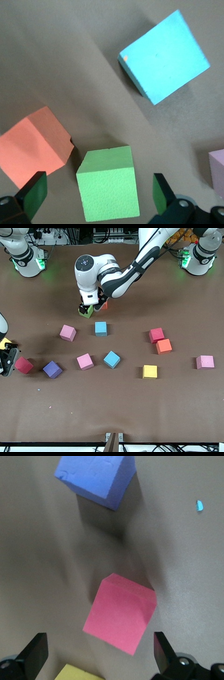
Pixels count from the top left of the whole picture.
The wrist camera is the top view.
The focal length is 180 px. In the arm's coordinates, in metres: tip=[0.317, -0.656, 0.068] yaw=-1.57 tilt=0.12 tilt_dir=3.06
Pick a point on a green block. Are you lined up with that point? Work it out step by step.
Green block: at (108, 188)
Going straight down, the gripper lands at: (101, 174)
Gap right in the image ≈ 0.006 m
Gap up in the image ≈ -0.015 m
Image right, in the arm's axes = (cos(yaw), sin(yaw)) = (cos(-1.57), sin(-1.57)) = (0.001, -1.000)
Image up, in the arm's axes = (-sin(yaw), cos(yaw)) = (1.000, 0.001)
Move = gap right × image right + gap up × image up = 0.006 × (0.001, -1.000) + (-0.015) × (1.000, 0.001) = (-0.015, -0.006) m
New position = tip + move = (0.317, -0.656) + (-0.015, -0.006) = (0.302, -0.662) m
Length of the move = √((-0.015)² + (-0.006)²) = 0.016 m
Lined up (within 0.02 m)? 0.016 < 0.02, so yes
